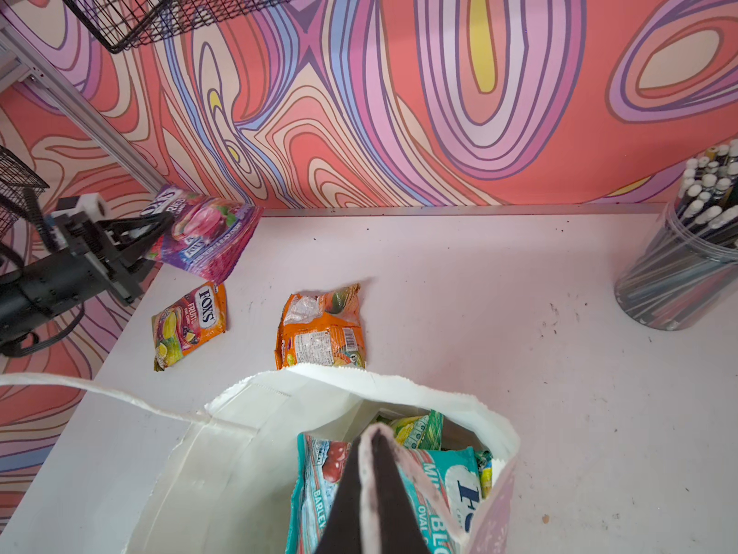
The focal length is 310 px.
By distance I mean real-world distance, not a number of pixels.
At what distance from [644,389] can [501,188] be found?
321mm

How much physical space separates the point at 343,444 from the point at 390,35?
439mm

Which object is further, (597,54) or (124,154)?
(124,154)

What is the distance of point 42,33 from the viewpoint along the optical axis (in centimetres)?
51.0

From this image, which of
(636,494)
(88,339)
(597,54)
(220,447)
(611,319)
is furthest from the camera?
(88,339)

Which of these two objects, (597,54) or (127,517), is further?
(127,517)

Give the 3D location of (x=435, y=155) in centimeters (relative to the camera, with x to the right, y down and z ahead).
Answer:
(10.7, -18.7, 50.9)

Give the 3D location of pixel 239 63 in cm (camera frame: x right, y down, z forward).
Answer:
(-19.9, -30.7, 47.1)

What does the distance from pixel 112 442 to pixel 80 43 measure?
24.97 inches

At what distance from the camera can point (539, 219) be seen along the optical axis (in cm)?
49.3

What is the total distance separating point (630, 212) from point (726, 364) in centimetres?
21.4

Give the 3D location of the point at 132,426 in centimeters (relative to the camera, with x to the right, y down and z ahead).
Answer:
(-40.8, 24.2, 52.7)

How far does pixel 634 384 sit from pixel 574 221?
0.741 ft

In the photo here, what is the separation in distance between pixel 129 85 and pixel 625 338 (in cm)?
86.3

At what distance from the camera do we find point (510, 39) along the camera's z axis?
0.36 metres

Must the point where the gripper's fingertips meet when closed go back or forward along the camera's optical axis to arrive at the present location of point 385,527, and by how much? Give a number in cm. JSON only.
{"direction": "back", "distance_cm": 3.3}

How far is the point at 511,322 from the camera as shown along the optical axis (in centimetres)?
42.7

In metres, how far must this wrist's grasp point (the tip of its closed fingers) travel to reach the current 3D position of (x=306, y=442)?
0.20

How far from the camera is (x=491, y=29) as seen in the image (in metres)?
0.36

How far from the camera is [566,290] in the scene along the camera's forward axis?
0.43 m

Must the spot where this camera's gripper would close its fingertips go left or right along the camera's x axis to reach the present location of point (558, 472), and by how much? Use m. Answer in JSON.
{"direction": "right", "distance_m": 0.205}

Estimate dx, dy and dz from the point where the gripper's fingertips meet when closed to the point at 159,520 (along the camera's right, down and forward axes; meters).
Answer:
(-0.130, 0.094, 0.099)

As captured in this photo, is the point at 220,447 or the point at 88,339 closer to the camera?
the point at 220,447

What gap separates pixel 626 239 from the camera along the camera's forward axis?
0.44 metres

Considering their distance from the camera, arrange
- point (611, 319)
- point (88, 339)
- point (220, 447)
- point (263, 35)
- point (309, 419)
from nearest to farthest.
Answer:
point (220, 447) → point (309, 419) → point (611, 319) → point (263, 35) → point (88, 339)

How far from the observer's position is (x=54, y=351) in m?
0.60

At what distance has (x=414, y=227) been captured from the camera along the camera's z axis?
559 mm
